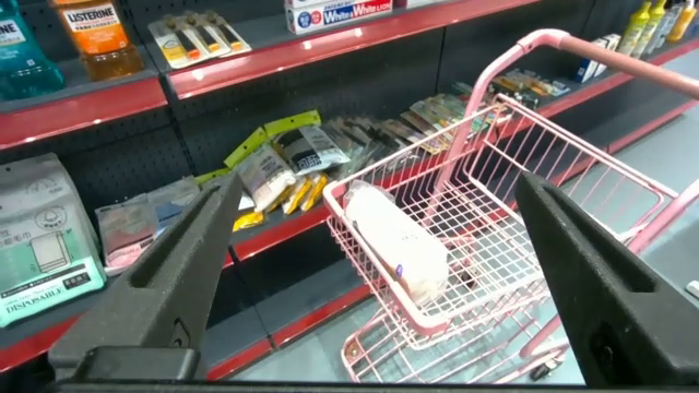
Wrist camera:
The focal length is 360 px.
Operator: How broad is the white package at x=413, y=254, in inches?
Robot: 3.0 in.
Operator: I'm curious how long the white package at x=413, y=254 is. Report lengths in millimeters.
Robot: 228 mm.
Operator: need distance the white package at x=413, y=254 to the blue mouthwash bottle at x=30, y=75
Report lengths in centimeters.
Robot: 57.9 cm.
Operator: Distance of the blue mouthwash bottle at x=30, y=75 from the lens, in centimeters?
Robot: 48.6 cm.
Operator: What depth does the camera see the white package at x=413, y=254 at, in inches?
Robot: 19.7 in.
